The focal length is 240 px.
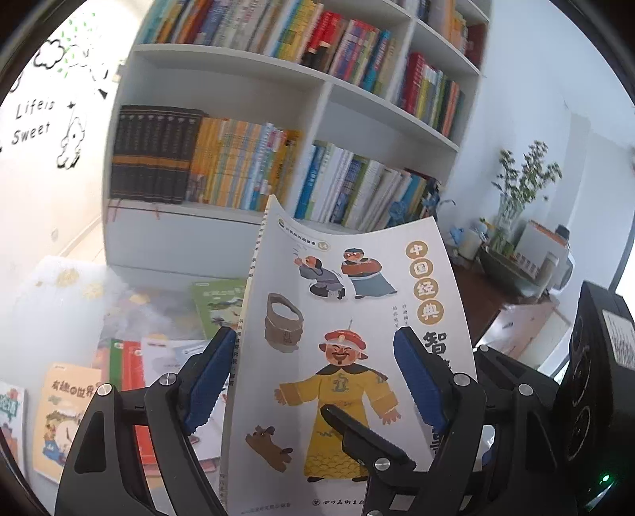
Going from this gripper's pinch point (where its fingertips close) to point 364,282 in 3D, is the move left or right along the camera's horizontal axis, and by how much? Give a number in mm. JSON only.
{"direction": "right", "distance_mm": 39}

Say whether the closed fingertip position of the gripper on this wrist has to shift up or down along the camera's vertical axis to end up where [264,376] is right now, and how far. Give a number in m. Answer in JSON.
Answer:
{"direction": "down", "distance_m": 0.024}

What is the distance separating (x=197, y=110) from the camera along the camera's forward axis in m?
0.411

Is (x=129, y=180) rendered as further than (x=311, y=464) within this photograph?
Yes

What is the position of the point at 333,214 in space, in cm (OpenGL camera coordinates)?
(5.2, 14.3, -69.1)

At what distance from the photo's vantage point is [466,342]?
0.410ft

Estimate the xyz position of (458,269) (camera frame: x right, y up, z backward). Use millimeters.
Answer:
(430, -14, -642)

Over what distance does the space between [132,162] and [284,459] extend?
1.987 ft

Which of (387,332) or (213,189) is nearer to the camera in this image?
(387,332)

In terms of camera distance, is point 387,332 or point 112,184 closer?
point 387,332

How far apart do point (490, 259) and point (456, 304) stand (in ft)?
1.985

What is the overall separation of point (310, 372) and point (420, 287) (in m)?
0.096

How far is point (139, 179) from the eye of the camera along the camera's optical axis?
431mm

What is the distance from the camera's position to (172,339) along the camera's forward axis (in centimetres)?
38.6

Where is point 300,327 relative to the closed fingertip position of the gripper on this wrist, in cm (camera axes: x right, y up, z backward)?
(-0.9, -0.5, -2.2)

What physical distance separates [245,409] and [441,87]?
0.869 m

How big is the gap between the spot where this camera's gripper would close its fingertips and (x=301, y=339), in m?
0.022

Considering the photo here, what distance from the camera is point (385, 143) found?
0.761 meters

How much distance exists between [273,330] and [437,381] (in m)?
0.094

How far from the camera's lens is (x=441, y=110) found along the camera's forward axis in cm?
57.1

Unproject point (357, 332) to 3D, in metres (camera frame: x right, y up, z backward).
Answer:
(0.029, -0.046, -0.161)

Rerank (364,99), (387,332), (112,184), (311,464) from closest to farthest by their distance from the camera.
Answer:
(311,464), (387,332), (112,184), (364,99)

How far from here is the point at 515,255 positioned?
956 millimetres

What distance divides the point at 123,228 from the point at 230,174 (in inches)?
11.95

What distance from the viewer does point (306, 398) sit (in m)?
0.126

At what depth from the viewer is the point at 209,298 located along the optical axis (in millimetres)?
520

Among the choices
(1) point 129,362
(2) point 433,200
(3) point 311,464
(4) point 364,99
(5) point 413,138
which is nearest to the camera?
(3) point 311,464
